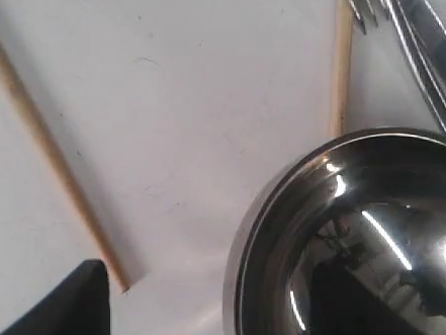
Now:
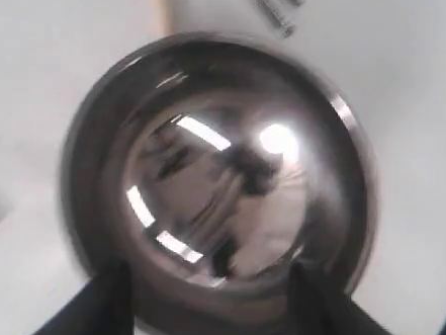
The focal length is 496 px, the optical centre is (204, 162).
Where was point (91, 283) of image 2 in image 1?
on the gripper
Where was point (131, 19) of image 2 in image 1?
[303, 100]
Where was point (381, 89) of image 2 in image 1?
out of view
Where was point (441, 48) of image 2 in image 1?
out of view
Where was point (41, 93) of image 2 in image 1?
[203, 158]
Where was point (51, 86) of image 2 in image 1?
[213, 153]
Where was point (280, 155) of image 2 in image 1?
out of view
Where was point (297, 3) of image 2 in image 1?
out of view
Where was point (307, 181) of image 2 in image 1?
out of view
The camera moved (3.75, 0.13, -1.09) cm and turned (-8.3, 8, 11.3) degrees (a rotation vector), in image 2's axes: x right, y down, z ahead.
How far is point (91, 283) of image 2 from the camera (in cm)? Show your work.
In image 1: it moves with the camera, so can't triangulate
Depth by eye ~ 10.2 cm
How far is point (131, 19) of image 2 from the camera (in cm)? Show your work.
In image 1: (303, 100)
Lens distortion: small
Corrected for the turn = (303, 100) rotated by (8.3, -8, -11.3) degrees = (213, 15)
Shift in x = 213 - 131 = 82 px
Pixels from centre = 213 - 204 = 9 px
Depth = (focal length * move right - pixels from centre * move ahead) / shift = (496 * 3.75 - 9 * (-1.09)) / 82 = (1860 - (-9.81)) / 82 = 1869.81 / 82 = 22.8 cm
